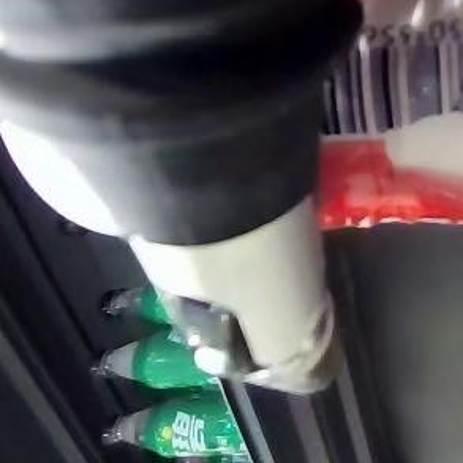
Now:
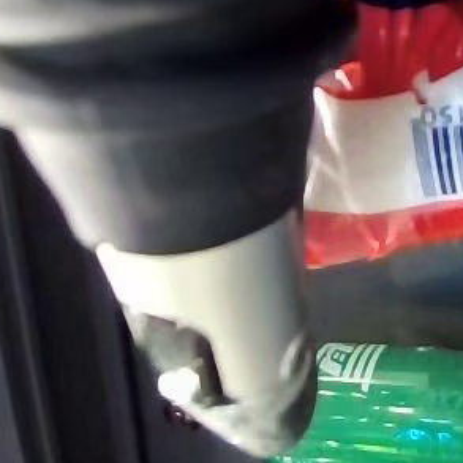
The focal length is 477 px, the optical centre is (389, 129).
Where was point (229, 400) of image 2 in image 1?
on the gripper
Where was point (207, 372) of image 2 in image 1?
on the gripper
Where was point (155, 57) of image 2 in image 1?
on the gripper
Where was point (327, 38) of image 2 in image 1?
on the gripper
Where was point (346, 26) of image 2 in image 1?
on the gripper
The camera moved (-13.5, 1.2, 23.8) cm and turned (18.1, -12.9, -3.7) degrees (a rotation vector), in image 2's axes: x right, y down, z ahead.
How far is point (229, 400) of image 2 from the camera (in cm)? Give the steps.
Same point in image 1: it moves with the camera, so can't triangulate
Depth by eye ≈ 7.8 cm
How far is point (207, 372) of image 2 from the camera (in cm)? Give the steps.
Same point in image 1: it moves with the camera, so can't triangulate
Depth by eye ≈ 7.4 cm
